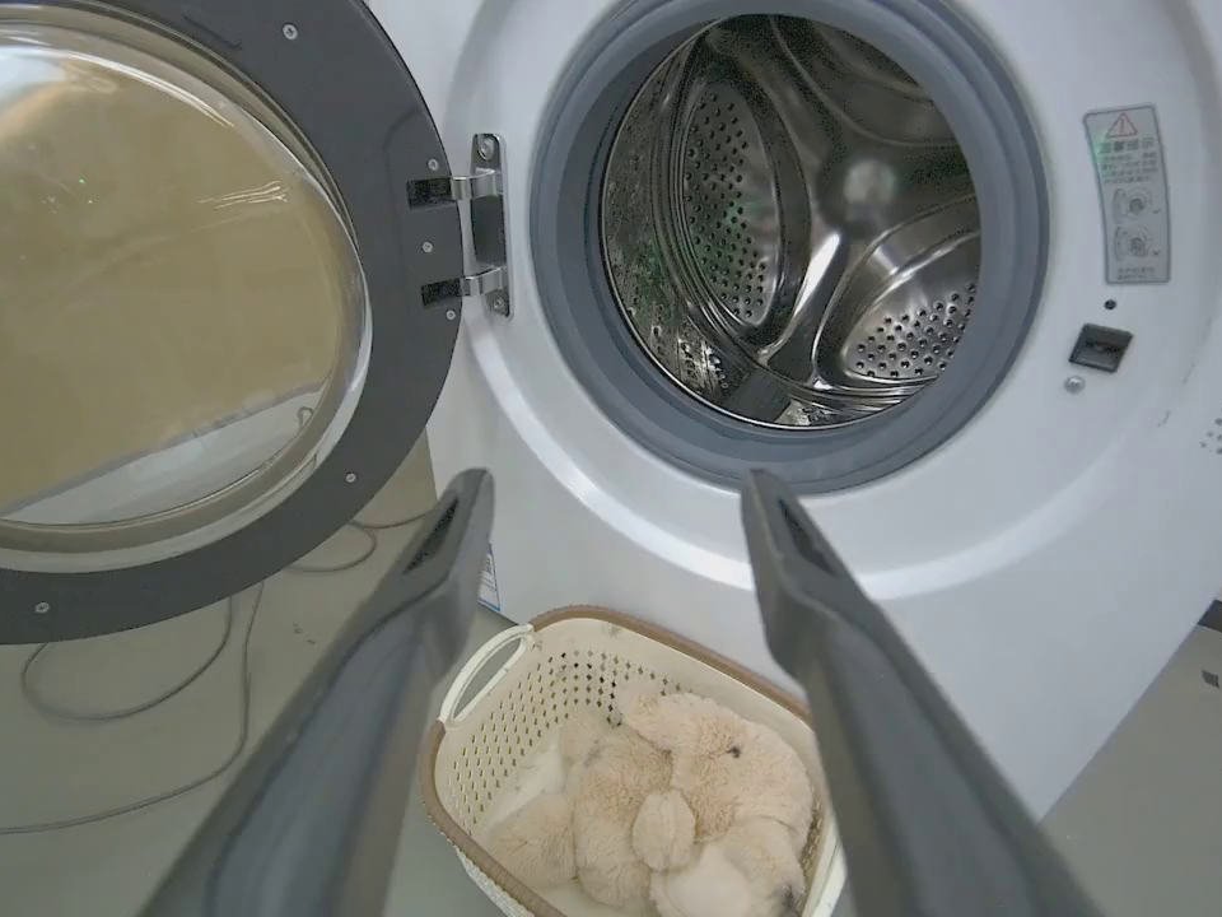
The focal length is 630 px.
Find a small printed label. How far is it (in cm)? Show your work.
Pixel: (1125, 135)
Edges: (1120, 109), (1144, 283)
Size in pixels = sqrt((1144 - 1120)^2 + (283 - 109)^2) = 176 px
True size ≈ 8.1 cm
Depth = focal length * true size / size in pixels = 630 * 8.1 / 176 = 29.0 cm
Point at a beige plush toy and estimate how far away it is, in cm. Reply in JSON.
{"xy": [674, 825], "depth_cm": 44.7}
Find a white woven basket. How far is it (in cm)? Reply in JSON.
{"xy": [588, 651], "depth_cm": 60.7}
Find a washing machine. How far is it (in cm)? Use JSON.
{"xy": [950, 256], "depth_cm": 65.8}
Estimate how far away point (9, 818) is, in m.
0.557
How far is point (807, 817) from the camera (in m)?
0.448
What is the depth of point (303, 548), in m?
0.492
